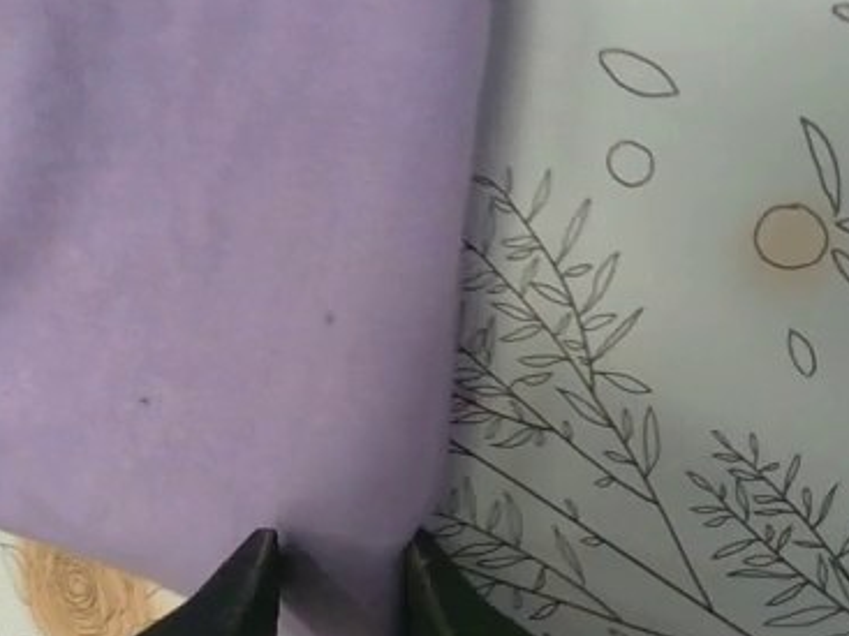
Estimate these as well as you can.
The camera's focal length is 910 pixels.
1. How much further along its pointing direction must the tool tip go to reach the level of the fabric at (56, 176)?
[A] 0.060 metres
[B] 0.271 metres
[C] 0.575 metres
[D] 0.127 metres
[A]
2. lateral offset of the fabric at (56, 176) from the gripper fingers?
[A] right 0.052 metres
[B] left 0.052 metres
[B]
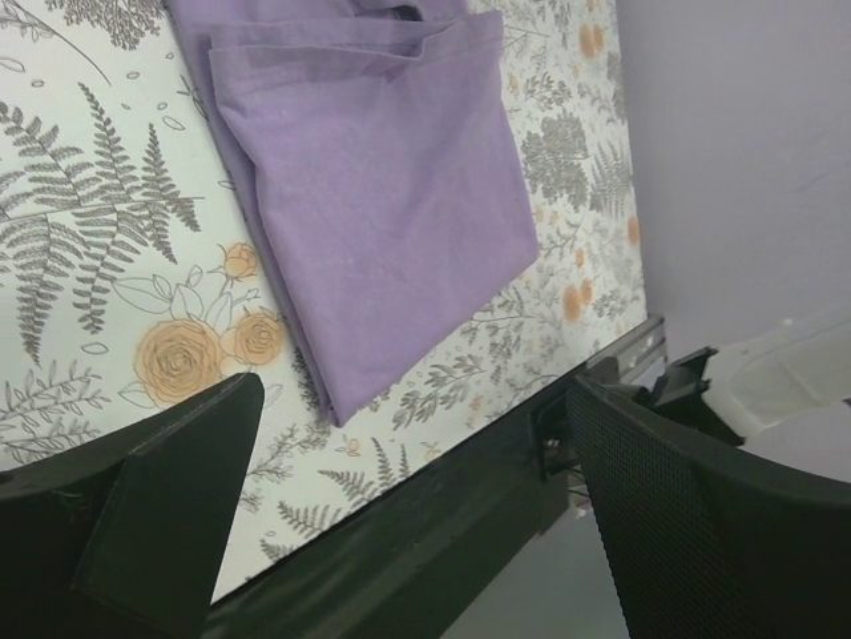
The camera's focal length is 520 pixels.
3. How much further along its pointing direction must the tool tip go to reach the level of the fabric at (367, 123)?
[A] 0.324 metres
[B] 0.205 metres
[B]
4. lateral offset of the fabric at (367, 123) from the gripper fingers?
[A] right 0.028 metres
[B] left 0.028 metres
[B]
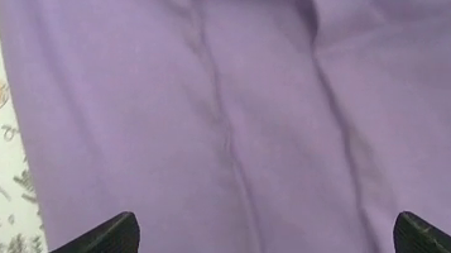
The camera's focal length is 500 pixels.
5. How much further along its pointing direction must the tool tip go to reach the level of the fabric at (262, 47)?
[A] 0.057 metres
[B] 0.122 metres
[B]
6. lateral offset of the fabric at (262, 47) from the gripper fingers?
Left 0.003 metres.
